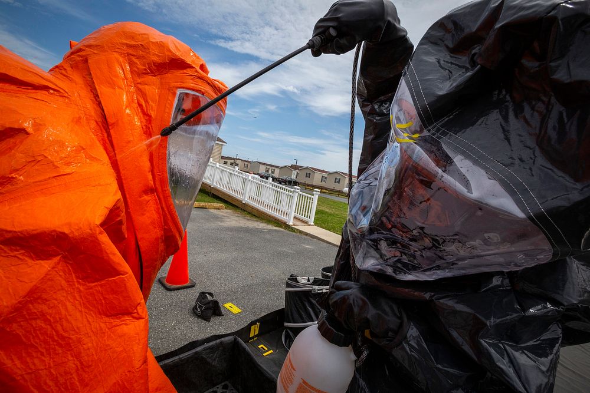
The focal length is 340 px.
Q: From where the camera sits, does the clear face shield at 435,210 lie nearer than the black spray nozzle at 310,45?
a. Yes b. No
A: a.
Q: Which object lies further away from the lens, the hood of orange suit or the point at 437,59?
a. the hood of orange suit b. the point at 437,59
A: a.
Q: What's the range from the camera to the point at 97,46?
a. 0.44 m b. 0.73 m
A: b.
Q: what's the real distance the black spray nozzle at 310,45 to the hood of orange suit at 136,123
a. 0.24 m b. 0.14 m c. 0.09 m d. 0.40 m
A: d.
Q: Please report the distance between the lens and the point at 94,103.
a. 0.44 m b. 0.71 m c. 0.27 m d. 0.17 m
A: b.
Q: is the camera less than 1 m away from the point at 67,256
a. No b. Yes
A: b.
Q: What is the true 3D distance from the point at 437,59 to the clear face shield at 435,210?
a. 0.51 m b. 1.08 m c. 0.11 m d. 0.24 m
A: d.
